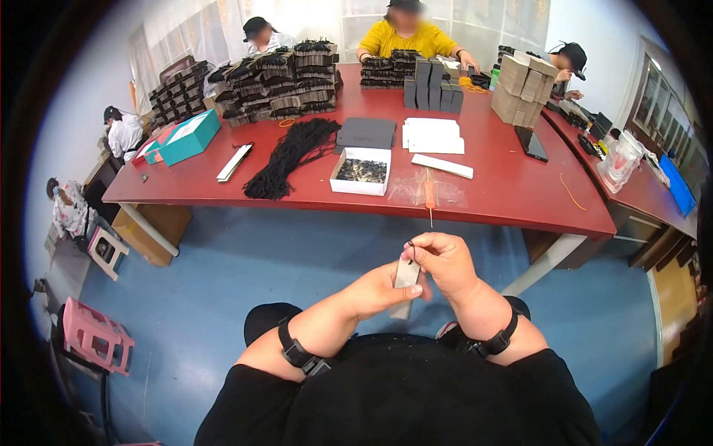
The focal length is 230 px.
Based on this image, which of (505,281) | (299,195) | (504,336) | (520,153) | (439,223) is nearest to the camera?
(504,336)

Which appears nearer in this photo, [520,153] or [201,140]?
[520,153]

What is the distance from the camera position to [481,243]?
124.5 cm

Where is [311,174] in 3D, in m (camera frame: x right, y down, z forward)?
(-0.117, -0.116, 0.445)

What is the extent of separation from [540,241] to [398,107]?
3.784 feet

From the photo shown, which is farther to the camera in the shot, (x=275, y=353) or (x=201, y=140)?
(x=201, y=140)

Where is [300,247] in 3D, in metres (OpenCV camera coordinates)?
(-0.364, 0.084, 1.175)

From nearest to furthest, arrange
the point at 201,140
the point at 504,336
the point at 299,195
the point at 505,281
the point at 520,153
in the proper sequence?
the point at 504,336
the point at 299,195
the point at 520,153
the point at 201,140
the point at 505,281

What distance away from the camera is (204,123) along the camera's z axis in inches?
21.03

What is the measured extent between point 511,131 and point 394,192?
1.584 feet

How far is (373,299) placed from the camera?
30.9 cm

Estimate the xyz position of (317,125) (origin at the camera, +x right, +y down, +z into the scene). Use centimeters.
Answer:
(-13.4, -27.7, 53.8)

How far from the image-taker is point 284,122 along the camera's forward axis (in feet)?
1.96

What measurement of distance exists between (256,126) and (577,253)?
146.4 cm

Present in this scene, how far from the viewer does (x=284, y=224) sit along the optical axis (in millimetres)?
1277

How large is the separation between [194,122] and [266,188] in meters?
0.49

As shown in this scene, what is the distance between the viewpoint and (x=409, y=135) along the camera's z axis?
0.47 meters

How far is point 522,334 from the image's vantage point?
0.939ft

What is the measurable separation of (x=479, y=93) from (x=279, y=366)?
106.6cm

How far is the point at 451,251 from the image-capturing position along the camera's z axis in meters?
0.30

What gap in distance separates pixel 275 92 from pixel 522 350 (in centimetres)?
85.9

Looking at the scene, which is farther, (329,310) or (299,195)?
(299,195)

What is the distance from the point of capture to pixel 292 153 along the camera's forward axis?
46.0 centimetres
